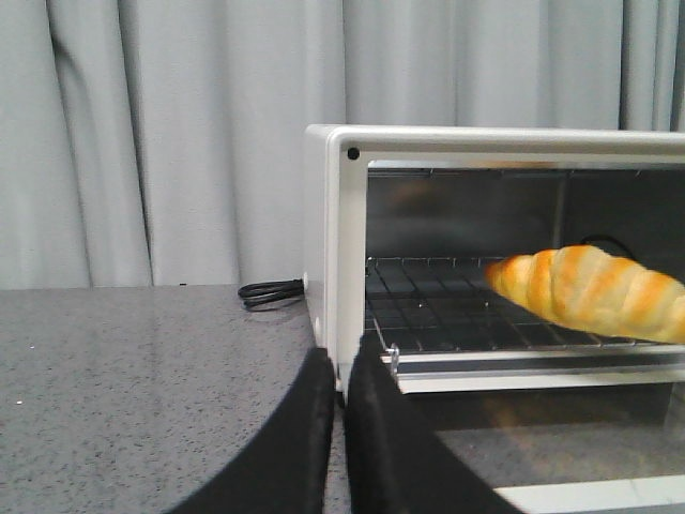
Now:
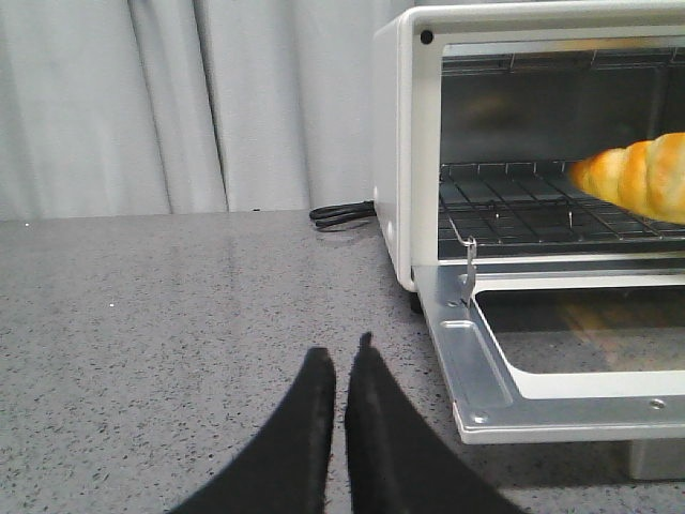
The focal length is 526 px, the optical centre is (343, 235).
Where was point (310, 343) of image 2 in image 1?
[234, 447]
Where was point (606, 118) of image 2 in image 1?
[517, 210]
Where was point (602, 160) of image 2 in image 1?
[512, 265]
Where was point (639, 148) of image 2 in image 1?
[544, 257]
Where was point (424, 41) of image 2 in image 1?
[350, 157]
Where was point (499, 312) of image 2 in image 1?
[422, 407]
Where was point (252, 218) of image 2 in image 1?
[177, 295]
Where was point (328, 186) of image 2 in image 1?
[258, 260]
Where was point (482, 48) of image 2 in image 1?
[404, 164]
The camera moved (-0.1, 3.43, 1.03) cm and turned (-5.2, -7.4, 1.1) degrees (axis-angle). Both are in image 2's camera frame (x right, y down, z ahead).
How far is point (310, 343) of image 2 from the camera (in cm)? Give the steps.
Same point in image 1: (234, 447)
Lens distortion: small
Without the rotation = (234, 447) rotated by (5.2, 7.4, -1.1) degrees = (309, 391)
Shift in y = 391 − 343 = 48 px
Pixels from centre = 391 − 235 = 156 px
Depth = (focal length × move down − pixels from centre × move ahead) ÷ shift = (526 × 3.43 − 156 × 1.03) ÷ 48 = (1804.18 − 160.68) ÷ 48 = 1643.5 ÷ 48 = 34.2 cm
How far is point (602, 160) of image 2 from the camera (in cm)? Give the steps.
Same point in image 1: (512, 265)
Lens distortion: small
Without the rotation = (512, 265) rotated by (5.2, 7.4, -1.1) degrees = (591, 213)
Shift in y = 213 − 160 = 53 px
Pixels from centre = 213 − 235 = -22 px
Depth = (focal length × move down − pixels from centre × move ahead) ÷ shift = (526 × 3.43 − (-22) × 1.03) ÷ 53 = (1804.18 − (-22.66)) ÷ 53 = 1826.84 ÷ 53 = 34.5 cm
